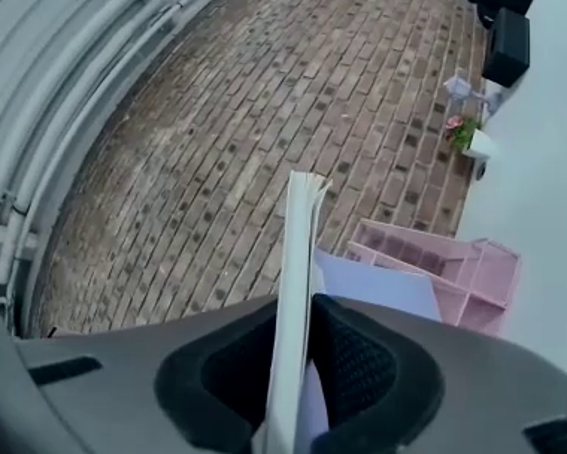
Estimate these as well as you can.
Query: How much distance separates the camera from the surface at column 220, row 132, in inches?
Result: 33.2 inches
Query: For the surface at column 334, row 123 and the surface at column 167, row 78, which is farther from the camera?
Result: the surface at column 167, row 78
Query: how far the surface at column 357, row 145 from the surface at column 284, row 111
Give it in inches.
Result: 12.4 inches
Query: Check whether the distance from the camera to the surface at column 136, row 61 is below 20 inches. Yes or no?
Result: no
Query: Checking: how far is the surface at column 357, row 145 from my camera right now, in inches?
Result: 27.2 inches
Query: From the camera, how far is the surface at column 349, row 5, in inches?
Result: 31.3 inches
